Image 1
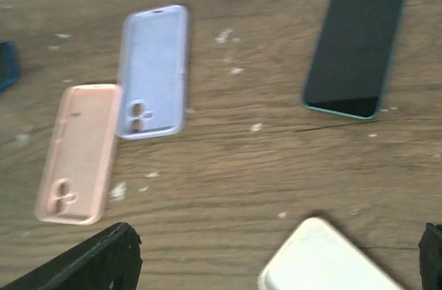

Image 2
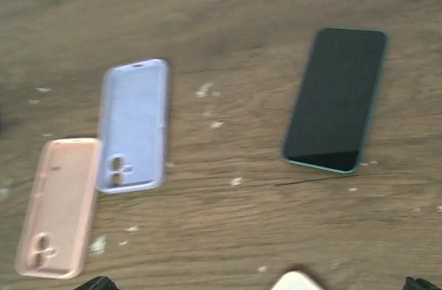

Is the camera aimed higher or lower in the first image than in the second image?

Lower.

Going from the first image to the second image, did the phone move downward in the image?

Yes.

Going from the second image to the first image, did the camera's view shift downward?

Yes.

